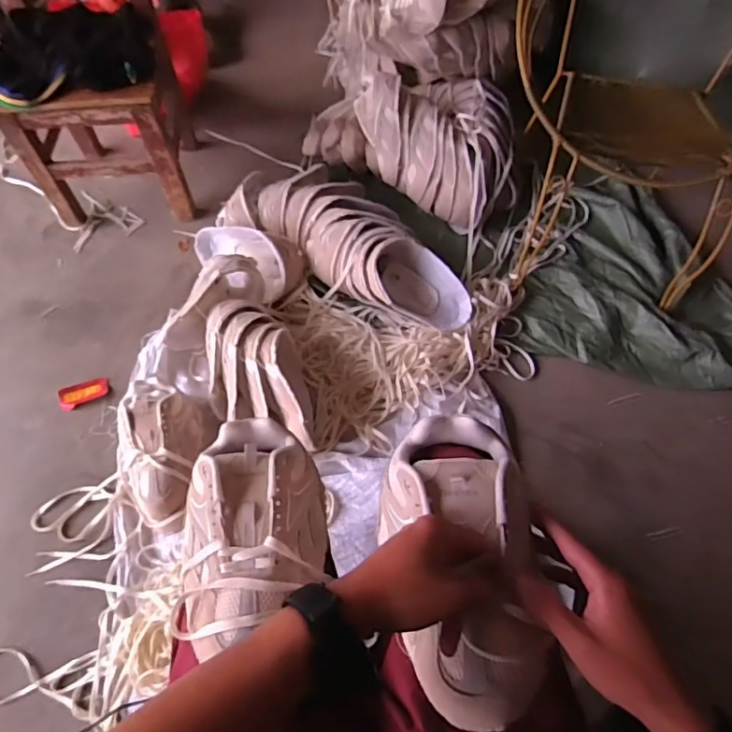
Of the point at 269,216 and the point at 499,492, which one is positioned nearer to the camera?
the point at 499,492

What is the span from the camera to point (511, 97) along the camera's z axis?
4.397ft

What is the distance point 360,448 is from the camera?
101.3 cm

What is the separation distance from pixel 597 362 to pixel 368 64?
943 mm

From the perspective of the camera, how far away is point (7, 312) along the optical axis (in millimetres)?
1181

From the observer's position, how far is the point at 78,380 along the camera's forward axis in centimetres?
109.8

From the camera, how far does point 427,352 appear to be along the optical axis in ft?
3.592

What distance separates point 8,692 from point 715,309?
1545 millimetres

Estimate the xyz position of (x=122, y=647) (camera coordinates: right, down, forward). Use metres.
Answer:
(-0.381, 0.442, 0.837)

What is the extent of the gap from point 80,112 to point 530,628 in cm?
116.6

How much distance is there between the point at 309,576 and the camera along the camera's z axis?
19.55 inches

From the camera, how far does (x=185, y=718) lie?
0.960 feet

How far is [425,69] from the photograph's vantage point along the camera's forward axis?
1.309 meters

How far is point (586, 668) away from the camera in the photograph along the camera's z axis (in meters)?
0.380

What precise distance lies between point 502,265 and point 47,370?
3.393 feet

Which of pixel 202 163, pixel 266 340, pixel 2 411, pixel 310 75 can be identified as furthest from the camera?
pixel 310 75

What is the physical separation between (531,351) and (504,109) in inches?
24.61

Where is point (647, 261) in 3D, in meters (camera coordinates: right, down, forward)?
(0.691, -0.257, 1.300)

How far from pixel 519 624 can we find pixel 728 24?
4.410 ft

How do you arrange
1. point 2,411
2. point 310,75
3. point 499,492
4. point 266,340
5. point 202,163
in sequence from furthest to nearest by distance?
point 310,75 → point 202,163 → point 2,411 → point 266,340 → point 499,492

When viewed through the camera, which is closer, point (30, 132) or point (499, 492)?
point (499, 492)

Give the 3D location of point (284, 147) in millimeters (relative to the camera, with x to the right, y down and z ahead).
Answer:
(-225, -606, 1474)
